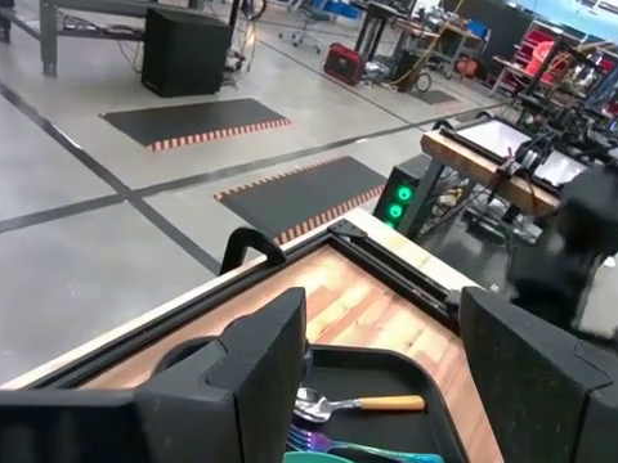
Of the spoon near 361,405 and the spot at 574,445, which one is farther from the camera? The spoon near 361,405
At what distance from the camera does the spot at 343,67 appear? 534.2 cm
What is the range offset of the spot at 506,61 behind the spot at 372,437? 450.9 cm
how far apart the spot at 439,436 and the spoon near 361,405 10.7 cm
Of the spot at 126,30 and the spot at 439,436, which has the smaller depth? The spot at 439,436
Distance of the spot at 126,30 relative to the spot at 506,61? 425.2 cm
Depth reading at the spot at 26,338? 142.3 cm
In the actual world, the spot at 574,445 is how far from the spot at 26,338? 169.0 cm
